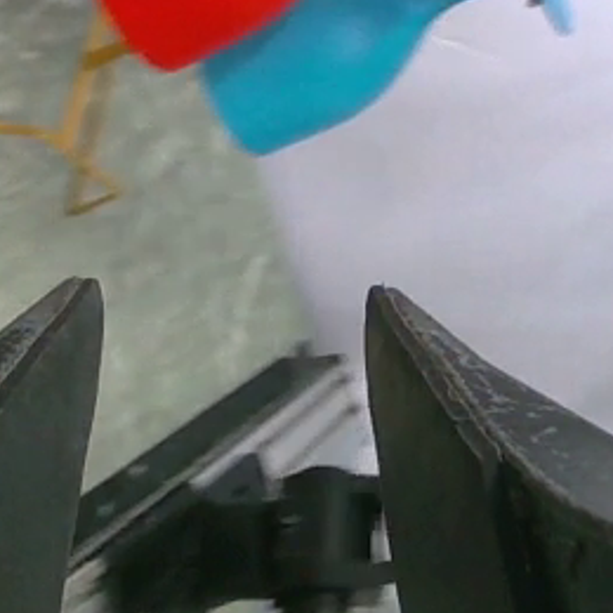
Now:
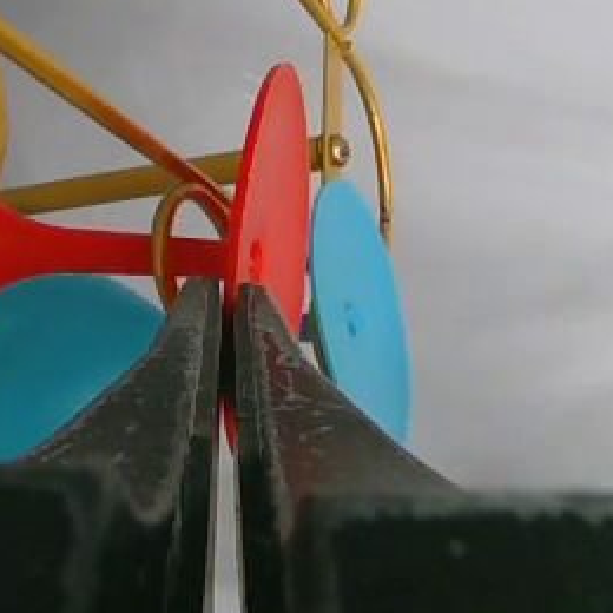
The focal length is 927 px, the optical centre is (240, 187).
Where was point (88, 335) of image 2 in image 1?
out of view
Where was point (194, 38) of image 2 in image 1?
out of view
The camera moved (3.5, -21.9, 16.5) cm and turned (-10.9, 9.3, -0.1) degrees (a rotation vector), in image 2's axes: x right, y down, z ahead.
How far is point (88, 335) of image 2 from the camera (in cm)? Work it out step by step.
Same point in image 1: out of view, so can't triangulate
Depth by eye: about 26.3 cm
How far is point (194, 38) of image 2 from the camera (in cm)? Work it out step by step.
Same point in image 1: out of view, so can't triangulate
Depth by eye: about 60.2 cm
